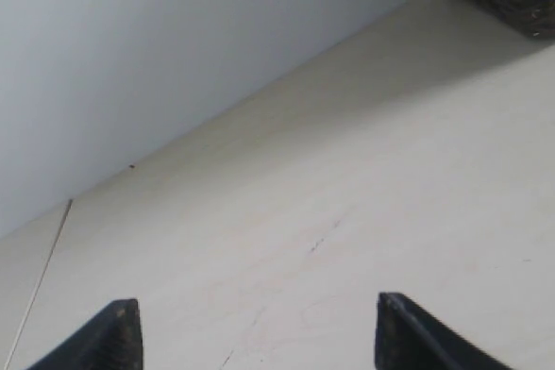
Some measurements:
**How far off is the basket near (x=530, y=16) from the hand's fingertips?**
Around 432 mm, I'd say.

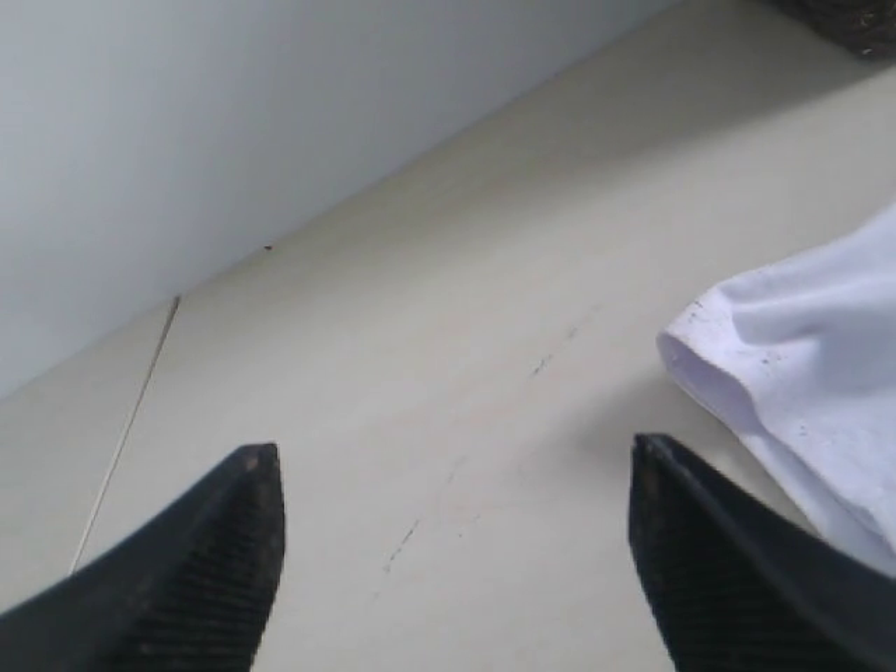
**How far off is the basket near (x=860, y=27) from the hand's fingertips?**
Around 431 mm, I'd say.

